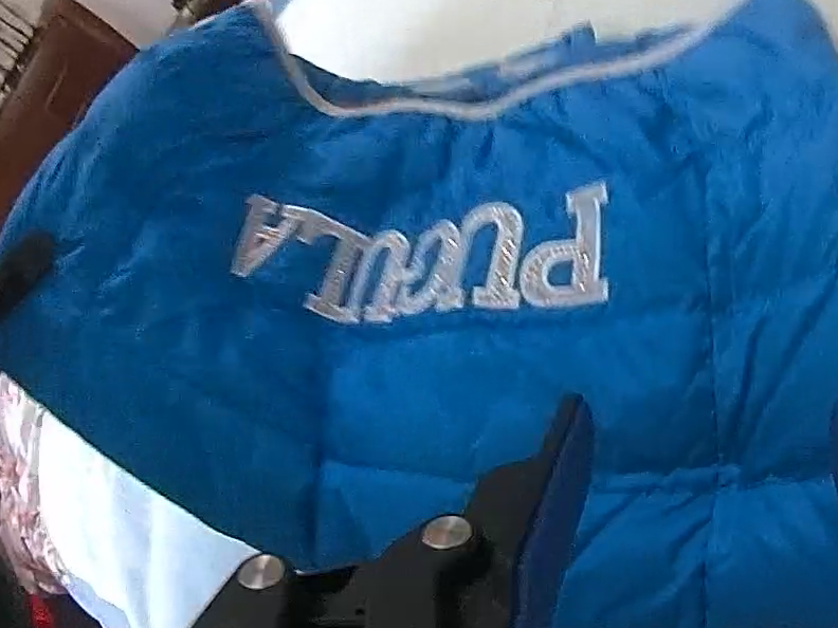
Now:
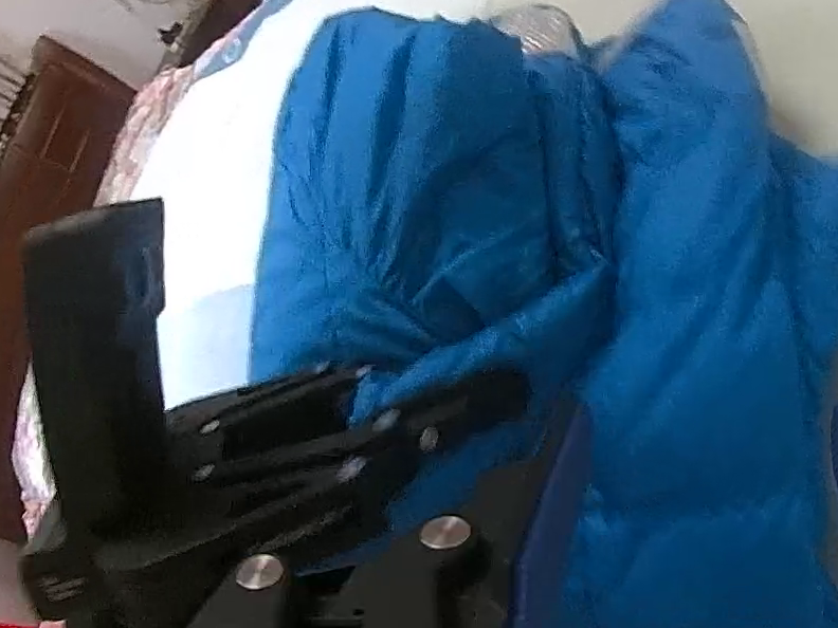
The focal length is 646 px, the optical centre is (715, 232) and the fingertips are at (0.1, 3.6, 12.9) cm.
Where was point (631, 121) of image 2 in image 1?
[726, 109]
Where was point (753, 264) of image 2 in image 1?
out of view
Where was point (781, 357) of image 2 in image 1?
out of view
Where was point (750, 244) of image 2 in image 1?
out of view
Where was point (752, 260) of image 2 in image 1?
out of view
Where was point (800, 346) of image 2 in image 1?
out of view
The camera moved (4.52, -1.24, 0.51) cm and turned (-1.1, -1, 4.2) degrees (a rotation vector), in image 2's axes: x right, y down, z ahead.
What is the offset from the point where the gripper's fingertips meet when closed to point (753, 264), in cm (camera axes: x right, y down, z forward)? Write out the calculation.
Match in image 1: out of view, so can't triangulate
Depth by eye: about 20.8 cm
Right of the camera = (x - centre x) * depth / focal length = (753 - 715) * 20.8 / 646 = 1.2 cm
Down from the camera = (y - centre y) * depth / focal length = (264 - 232) * 20.8 / 646 = 1.0 cm
From the fingertips = (right, down, depth) - fingertips = (1.2, 1.0, 20.8) - (0.1, 3.6, 12.9) = (1.1, -2.6, 7.9) cm
Is that point where the fingertips would close? no
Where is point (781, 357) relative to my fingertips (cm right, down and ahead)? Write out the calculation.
Match in image 1: out of view, so can't triangulate
Depth by eye: about 19.5 cm
Right of the camera = (x - centre x) * depth / focal length = (781 - 715) * 19.5 / 646 = 2.0 cm
Down from the camera = (y - centre y) * depth / focal length = (357 - 232) * 19.5 / 646 = 3.8 cm
From the fingertips = (right, down, depth) - fingertips = (2.0, 3.8, 19.5) - (0.1, 3.6, 12.9) = (1.9, 0.2, 6.6) cm
Is that point where the fingertips would close? no
